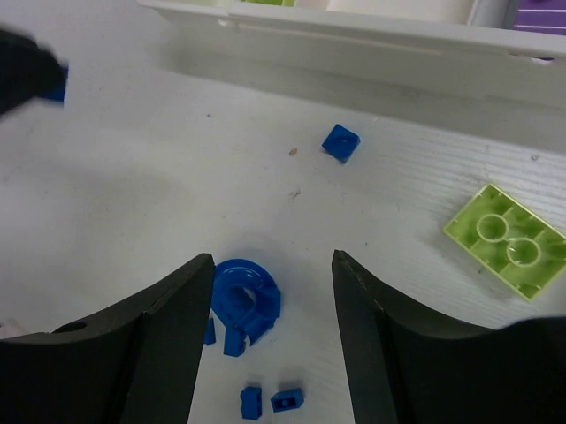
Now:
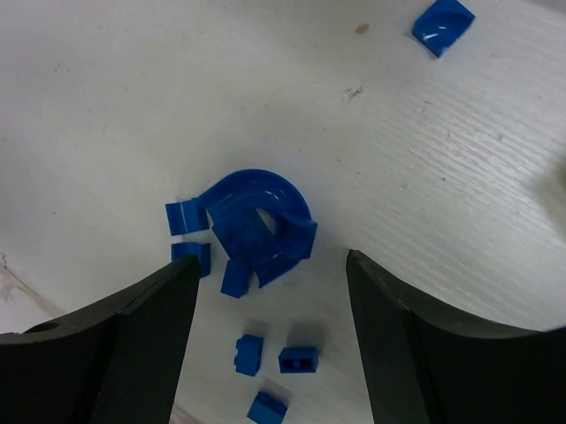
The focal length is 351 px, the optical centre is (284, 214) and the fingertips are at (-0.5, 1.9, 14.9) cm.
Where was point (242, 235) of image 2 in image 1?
[233, 308]
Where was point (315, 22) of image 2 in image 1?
[262, 152]
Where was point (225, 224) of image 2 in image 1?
[218, 301]
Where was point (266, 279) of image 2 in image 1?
[254, 338]
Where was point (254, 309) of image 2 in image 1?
[250, 365]
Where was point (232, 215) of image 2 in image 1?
[222, 293]
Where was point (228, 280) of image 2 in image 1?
[228, 344]
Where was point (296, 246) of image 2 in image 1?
[269, 309]
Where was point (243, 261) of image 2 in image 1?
[236, 328]
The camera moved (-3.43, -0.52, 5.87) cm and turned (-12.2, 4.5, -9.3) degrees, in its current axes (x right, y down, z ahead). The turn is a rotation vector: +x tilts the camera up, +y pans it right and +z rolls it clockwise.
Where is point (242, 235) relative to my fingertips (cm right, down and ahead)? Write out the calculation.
In image 1: (233, 308)
Lens distortion: small
With the camera's turn undone = (233, 308) rotated by (12.2, -4.5, 9.3) degrees = (198, 221)
Parallax in x = 198 - 242 = -44 px
Pixels from centre = 198 - 284 = -86 px
Depth = (focal length × move right - pixels from centre × move ahead) / parallax = (351 × (-3.43) - (-86) × 5.87) / (-44) = (-1203.93 - (-504.82)) / (-44) = -699.11 / (-44) = 15.9 cm
Right of the camera = (x - centre x) × depth / focal length = (242 - 284) × 15.9 / 351 = -1.9 cm
Down from the camera = (y - centre y) × depth / focal length = (235 - 214) × 15.9 / 351 = 1.0 cm
From the fingertips = (right, down, depth) - fingertips = (-1.9, 1.0, 15.9) - (-0.5, 1.9, 14.9) = (-1.4, -0.9, 1.0) cm
Between the fingers? maybe
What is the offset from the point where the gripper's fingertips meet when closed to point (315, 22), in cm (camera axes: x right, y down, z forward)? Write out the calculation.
In image 1: (262, 152)
Lens distortion: small
With the camera's turn undone = (262, 152) rotated by (12.2, -4.5, 9.3) degrees = (249, 65)
Parallax in x = 249 - 315 = -66 px
Pixels from centre = 249 - 284 = -35 px
Depth = (focal length × move right - pixels from centre × move ahead) / parallax = (351 × (-3.43) - (-35) × 5.87) / (-66) = (-1203.93 - (-205.45)) / (-66) = -998.48 / (-66) = 15.1 cm
Right of the camera = (x - centre x) × depth / focal length = (315 - 284) × 15.1 / 351 = 1.3 cm
Down from the camera = (y - centre y) × depth / focal length = (22 - 214) × 15.1 / 351 = -8.3 cm
From the fingertips = (right, down, depth) - fingertips = (1.3, -8.3, 15.1) - (-0.5, 1.9, 14.9) = (1.8, -10.2, 0.2) cm
Between the fingers? no
